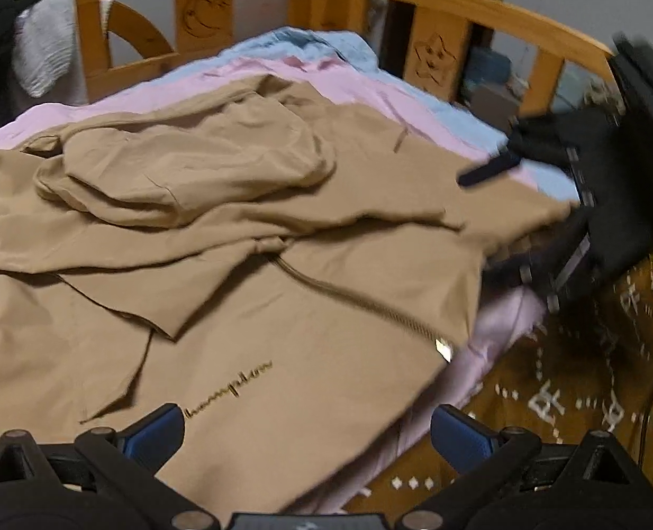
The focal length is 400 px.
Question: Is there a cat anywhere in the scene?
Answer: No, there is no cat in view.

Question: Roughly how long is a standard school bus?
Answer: About 10 to 12 metres

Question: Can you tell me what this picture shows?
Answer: A tan zip-up garment is spread over pink and light blue bedding on a wooden-framed bed, with black robotic grippers around it.

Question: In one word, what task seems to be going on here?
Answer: Folding

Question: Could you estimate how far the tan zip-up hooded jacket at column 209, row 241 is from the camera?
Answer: 295 mm.

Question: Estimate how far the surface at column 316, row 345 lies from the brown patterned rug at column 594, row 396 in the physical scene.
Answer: 211 mm.

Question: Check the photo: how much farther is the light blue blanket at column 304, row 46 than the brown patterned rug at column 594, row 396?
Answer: 508 mm.

